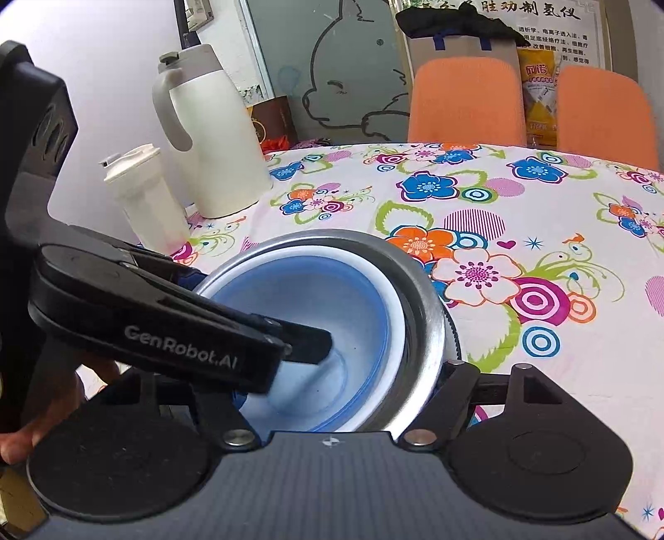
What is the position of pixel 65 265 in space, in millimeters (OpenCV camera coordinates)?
(-70, -2, 59)

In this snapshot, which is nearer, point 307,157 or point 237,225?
point 237,225

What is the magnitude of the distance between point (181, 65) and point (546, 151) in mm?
554

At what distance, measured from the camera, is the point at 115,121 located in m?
0.452

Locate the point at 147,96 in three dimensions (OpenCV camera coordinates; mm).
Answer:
(-392, -373, 495)

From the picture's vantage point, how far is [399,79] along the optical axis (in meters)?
1.246

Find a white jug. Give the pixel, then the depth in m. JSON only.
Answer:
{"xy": [208, 137], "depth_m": 0.361}

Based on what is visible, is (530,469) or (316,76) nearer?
(530,469)

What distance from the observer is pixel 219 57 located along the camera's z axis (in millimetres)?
1563

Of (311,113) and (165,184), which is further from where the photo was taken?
(311,113)

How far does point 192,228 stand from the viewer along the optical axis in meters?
0.433

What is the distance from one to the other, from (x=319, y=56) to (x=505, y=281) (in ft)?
5.231

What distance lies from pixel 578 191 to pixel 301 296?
0.360 metres

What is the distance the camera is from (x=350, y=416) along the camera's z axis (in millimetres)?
92

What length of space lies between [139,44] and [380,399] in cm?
75.9

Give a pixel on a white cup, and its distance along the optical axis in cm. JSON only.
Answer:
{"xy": [145, 200], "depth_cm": 32.8}

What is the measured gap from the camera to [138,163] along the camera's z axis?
0.985 ft

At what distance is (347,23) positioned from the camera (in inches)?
45.03

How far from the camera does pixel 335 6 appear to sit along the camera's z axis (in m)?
1.095
